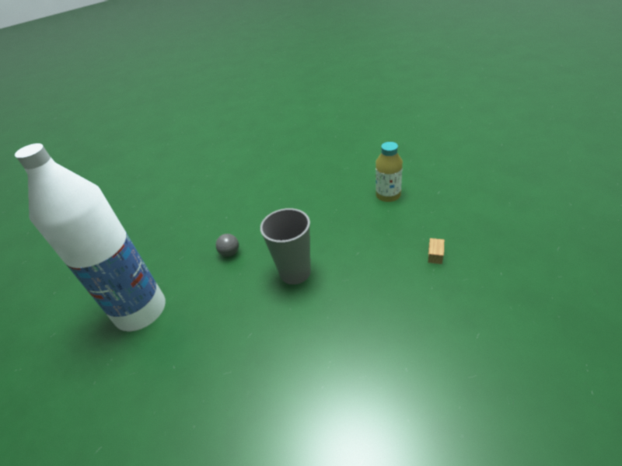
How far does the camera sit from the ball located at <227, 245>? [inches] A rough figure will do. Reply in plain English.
Around 28 inches.
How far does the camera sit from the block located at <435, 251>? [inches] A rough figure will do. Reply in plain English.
Around 26 inches.
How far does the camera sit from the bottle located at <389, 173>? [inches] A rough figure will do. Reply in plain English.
Around 29 inches.
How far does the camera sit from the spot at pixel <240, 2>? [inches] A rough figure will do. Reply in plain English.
Around 89 inches.
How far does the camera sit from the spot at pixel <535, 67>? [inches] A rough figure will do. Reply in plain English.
Around 46 inches.
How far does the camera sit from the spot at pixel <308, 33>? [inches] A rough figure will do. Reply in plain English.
Around 67 inches.
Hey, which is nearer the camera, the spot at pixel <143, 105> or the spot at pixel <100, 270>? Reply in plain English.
The spot at pixel <100, 270>, it seems.
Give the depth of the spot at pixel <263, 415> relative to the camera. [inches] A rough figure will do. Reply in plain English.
Approximately 20 inches.
